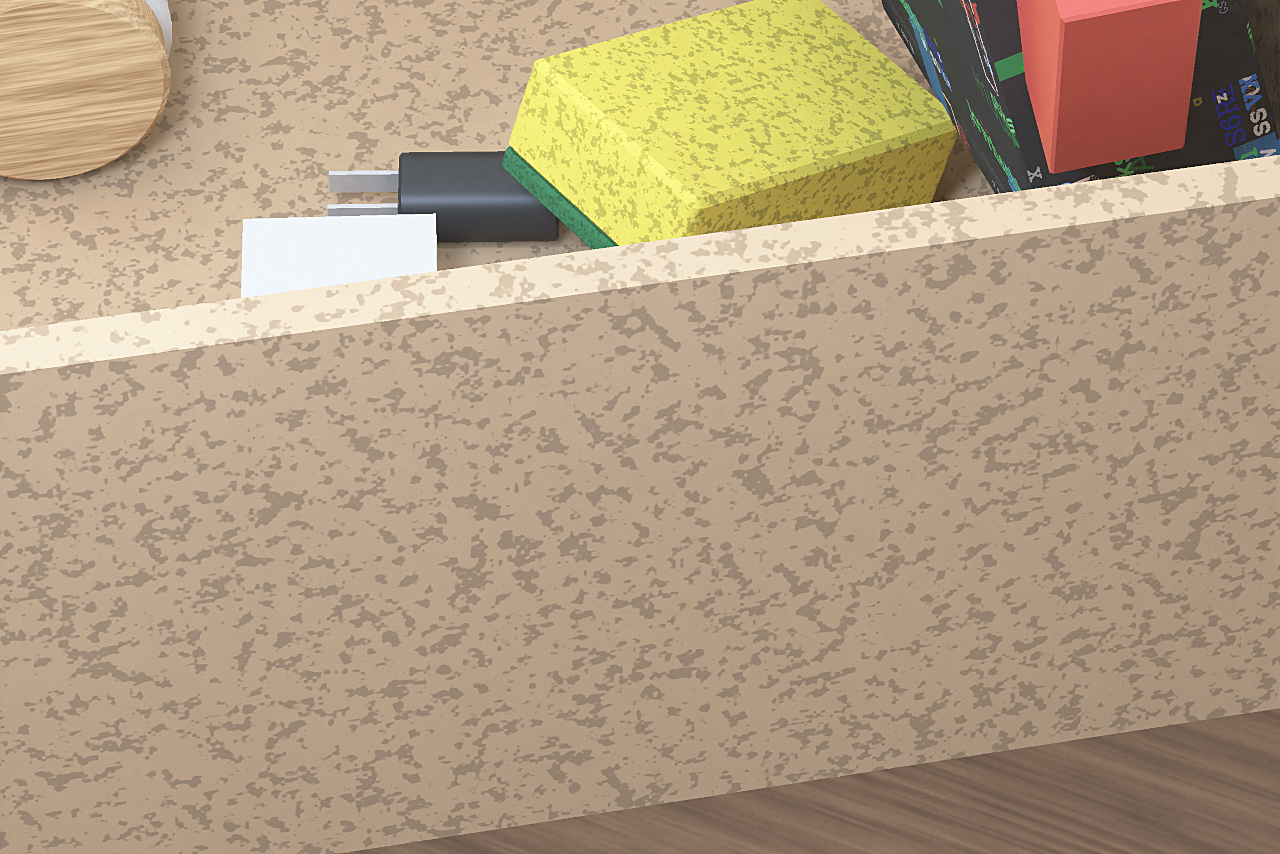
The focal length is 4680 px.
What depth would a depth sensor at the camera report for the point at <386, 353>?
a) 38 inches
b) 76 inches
a)

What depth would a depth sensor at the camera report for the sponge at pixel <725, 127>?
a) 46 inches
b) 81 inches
a)

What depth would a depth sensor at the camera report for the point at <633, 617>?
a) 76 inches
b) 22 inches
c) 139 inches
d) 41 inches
d)

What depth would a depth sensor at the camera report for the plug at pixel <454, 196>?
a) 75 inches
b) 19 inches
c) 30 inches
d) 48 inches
d)

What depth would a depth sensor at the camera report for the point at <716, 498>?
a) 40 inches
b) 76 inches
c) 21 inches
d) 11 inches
a)

